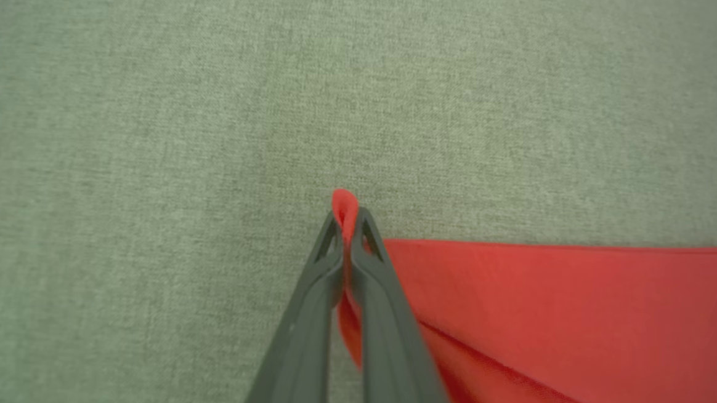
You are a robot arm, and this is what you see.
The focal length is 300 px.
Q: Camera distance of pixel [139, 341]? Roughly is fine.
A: Approx. 9 centimeters
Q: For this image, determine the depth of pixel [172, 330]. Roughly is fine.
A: Approx. 9 centimeters
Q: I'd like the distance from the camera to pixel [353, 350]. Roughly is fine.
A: Approx. 9 centimeters
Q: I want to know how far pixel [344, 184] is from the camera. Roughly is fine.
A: Approx. 10 centimeters
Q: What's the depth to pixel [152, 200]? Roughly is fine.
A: Approx. 9 centimeters
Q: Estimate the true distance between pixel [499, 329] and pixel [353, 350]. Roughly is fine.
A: Approx. 5 centimeters
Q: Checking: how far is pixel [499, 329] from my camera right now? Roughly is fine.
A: Approx. 10 centimeters
